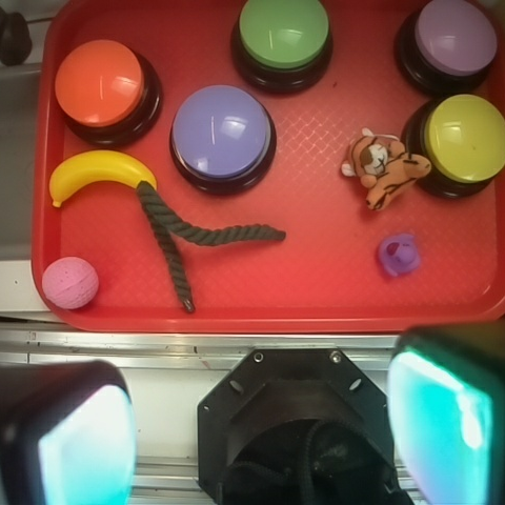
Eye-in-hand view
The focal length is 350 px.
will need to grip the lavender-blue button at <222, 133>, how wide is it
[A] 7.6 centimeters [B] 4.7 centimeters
A
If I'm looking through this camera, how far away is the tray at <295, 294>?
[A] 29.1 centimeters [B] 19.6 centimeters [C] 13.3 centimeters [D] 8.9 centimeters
A
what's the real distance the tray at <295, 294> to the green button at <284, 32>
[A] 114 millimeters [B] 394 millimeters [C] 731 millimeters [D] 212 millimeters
D
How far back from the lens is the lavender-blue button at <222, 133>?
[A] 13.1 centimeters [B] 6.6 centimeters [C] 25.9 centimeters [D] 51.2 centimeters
C
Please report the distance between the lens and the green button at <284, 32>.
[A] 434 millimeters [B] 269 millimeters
B
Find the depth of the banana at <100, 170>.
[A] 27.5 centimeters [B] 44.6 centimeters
A
